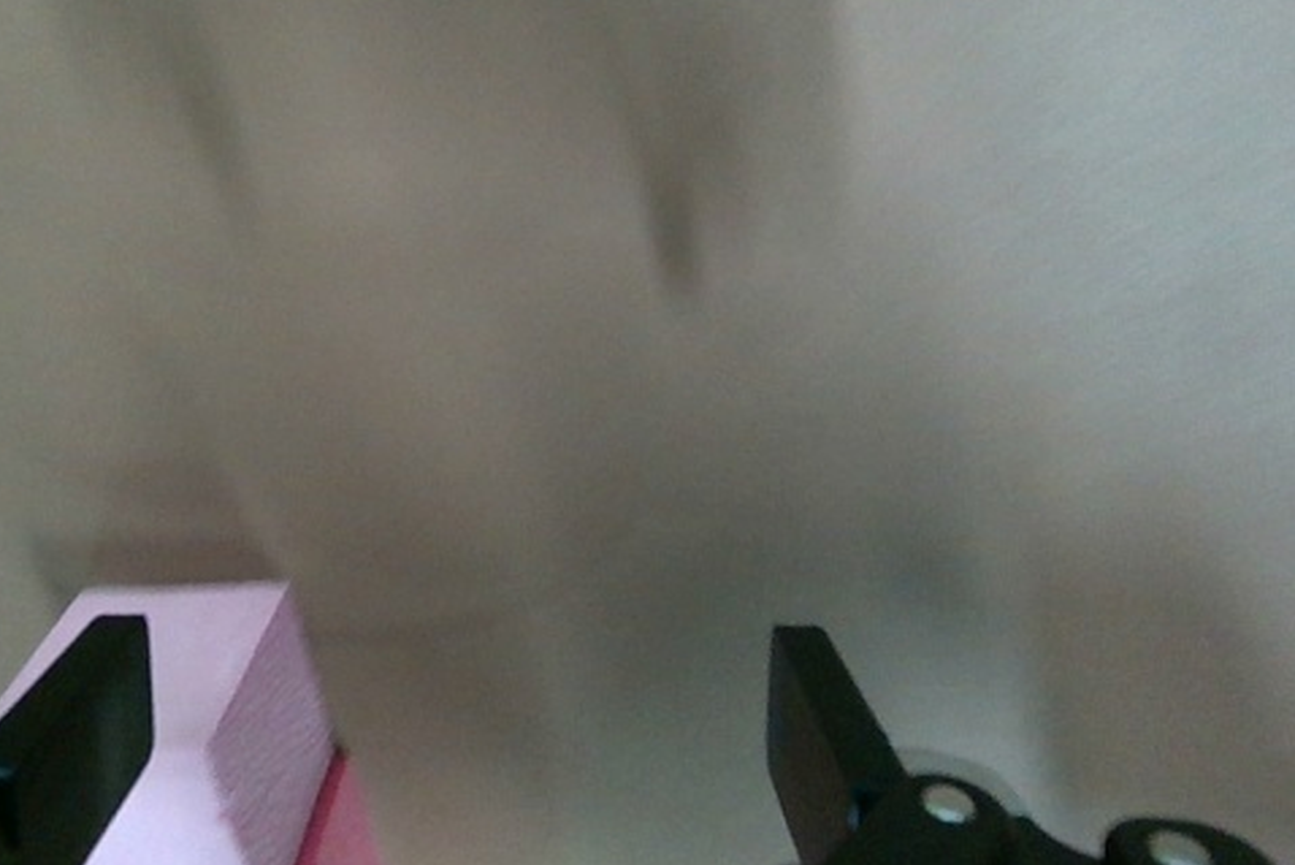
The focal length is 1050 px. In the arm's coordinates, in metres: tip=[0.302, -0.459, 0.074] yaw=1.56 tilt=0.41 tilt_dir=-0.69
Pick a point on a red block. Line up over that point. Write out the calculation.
Red block: at (350, 855)
Where the gripper would land: (576, 415)
Gap right in the picture: about -0.061 m
Gap up in the picture: about -0.143 m
Picture right, in the arm's axes = (cos(yaw), sin(yaw)) = (cos(1.56), sin(1.56)) = (0.011, 1.000)
Picture up, in the arm's axes = (-sin(yaw), cos(yaw)) = (-1.000, 0.011)
Move = gap right * picture right + gap up * picture up = -0.061 * (0.011, 1.000) + (-0.143) * (-1.000, 0.011) = (0.142, -0.063) m
New position = tip + move = (0.302, -0.459) + (0.142, -0.063) = (0.444, -0.522) m
Length of the move = sqrt(0.142^2 + (-0.063)^2) = 0.155 m
Lined up before moving (within 0.02 m)? 0.155 >= 0.02, so no
